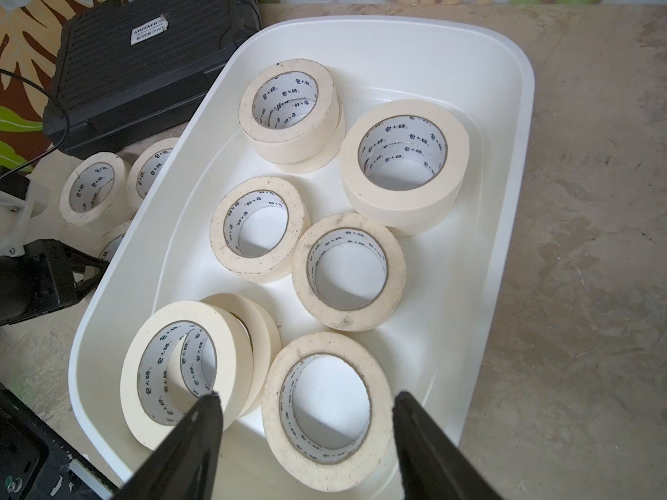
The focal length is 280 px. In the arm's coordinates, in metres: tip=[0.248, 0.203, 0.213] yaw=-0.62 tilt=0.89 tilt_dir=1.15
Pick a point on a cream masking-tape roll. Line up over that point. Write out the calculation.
Cream masking-tape roll: pixel (189, 321)
Where the gripper would land: (353, 389)
Gap right in the image ≈ -0.142 m
Gap up in the image ≈ 0.053 m
Image right, in the arm's axes = (cos(yaw), sin(yaw)) = (cos(-0.62), sin(-0.62)) = (0.814, -0.581)
Image up, in the arm's axes = (-sin(yaw), cos(yaw)) = (0.581, 0.814)
Move = gap right * image right + gap up * image up = -0.142 * (0.814, -0.581) + 0.053 * (0.581, 0.814) = (-0.085, 0.126) m
Goal = tip + move = (0.248, 0.203) + (-0.085, 0.126) = (0.163, 0.329) m
Length of the move = sqrt((-0.085)^2 + 0.126^2) = 0.152 m
Lined up before moving (within 0.02 m)? 0.152 >= 0.02, so no
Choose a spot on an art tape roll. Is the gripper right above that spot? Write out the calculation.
Art tape roll: pixel (409, 138)
Where the gripper would land: (353, 389)
Gap right in the image ≈ 0.077 m
Gap up in the image ≈ 0.232 m
Image right, in the arm's axes = (cos(yaw), sin(yaw)) = (cos(-0.62), sin(-0.62)) = (0.814, -0.581)
Image up, in the arm's axes = (-sin(yaw), cos(yaw)) = (0.581, 0.814)
Move = gap right * image right + gap up * image up = 0.077 * (0.814, -0.581) + 0.232 * (0.581, 0.814) = (0.197, 0.144) m
Goal = tip + move = (0.248, 0.203) + (0.197, 0.144) = (0.445, 0.347) m
Length of the move = sqrt(0.197^2 + 0.144^2) = 0.244 m
Lined up (within 0.02 m)? 0.244 >= 0.02, so no
